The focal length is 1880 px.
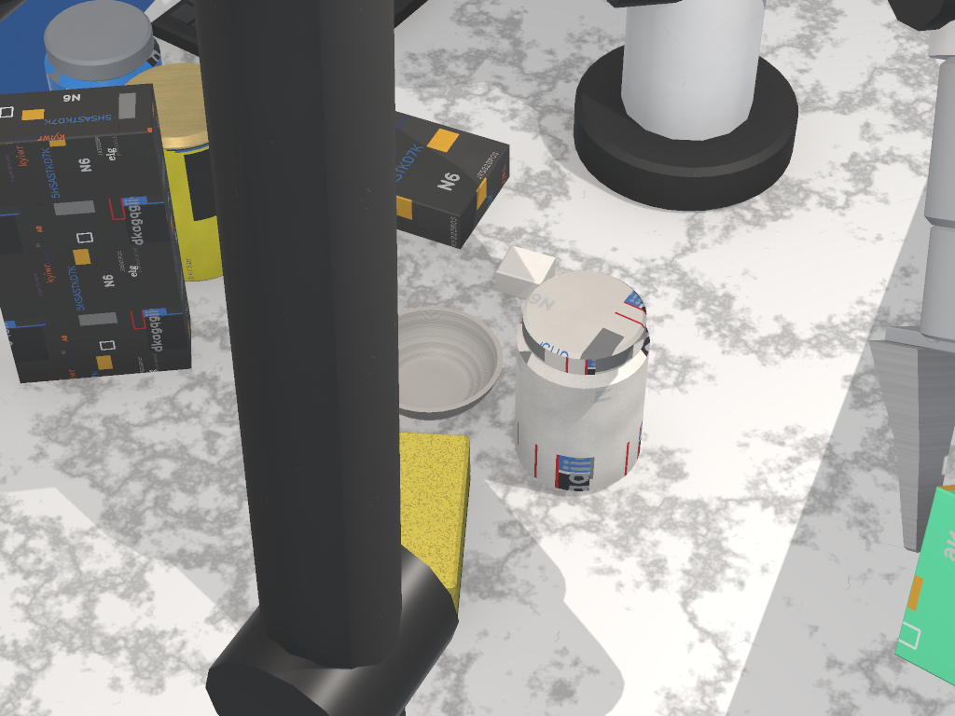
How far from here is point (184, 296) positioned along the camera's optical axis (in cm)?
105.1

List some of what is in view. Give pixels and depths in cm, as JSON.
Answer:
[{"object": "box", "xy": [89, 236], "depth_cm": 97.9}]

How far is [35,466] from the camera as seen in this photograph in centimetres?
101.2

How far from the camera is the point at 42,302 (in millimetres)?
1009

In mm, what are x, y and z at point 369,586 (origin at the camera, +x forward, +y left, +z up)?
(639, 37, -78)

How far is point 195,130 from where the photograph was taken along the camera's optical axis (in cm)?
103.3

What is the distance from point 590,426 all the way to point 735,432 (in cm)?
11.1

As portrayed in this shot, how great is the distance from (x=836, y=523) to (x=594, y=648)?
15.1cm

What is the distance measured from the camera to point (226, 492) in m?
0.999

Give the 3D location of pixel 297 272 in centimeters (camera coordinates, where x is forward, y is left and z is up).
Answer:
(52.1, 5.0, 2.4)

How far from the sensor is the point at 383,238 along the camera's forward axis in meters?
0.530

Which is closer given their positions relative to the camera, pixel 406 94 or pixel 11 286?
pixel 11 286

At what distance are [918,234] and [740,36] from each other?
0.165m

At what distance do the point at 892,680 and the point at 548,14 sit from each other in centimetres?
56.0

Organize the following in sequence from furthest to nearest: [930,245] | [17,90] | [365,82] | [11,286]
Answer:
[17,90], [11,286], [930,245], [365,82]

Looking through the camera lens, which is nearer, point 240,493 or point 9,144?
point 9,144

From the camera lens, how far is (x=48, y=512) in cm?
99.0

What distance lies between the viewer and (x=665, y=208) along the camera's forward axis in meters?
1.146
